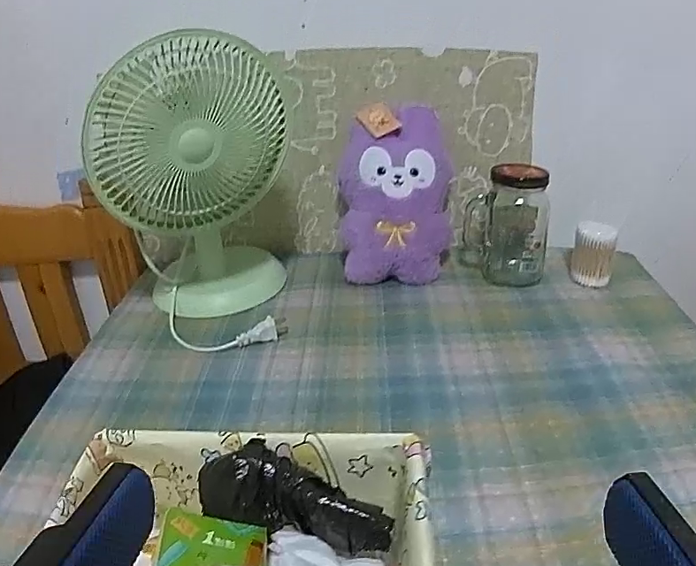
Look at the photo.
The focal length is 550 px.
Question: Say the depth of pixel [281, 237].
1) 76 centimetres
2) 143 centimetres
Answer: 1

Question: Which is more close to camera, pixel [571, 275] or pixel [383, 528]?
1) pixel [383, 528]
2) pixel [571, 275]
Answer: 1

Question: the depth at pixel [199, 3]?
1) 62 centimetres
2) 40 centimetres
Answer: 1

